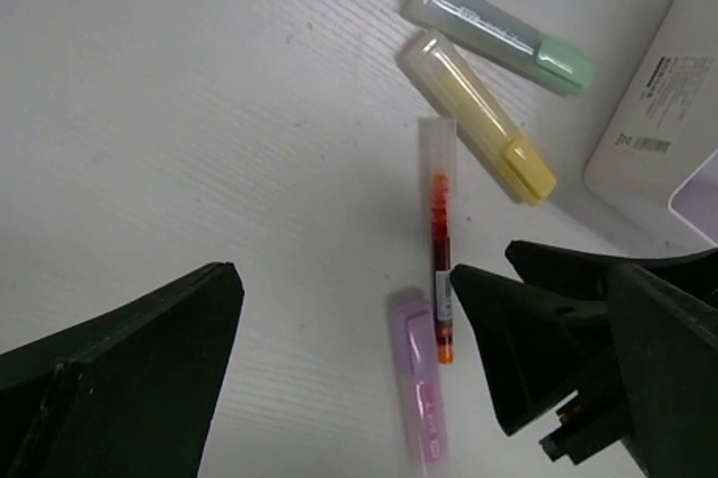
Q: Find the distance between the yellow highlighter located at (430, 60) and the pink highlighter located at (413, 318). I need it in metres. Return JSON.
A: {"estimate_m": 0.136}
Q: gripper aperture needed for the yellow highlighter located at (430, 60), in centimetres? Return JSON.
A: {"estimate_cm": 2.3}
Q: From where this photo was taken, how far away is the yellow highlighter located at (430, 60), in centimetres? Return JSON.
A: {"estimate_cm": 30.7}
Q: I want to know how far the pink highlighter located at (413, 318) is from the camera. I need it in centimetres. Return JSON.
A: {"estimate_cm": 33.0}
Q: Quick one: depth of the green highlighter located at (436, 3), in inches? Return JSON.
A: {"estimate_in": 11.8}
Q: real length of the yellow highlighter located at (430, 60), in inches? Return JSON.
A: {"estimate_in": 4.5}
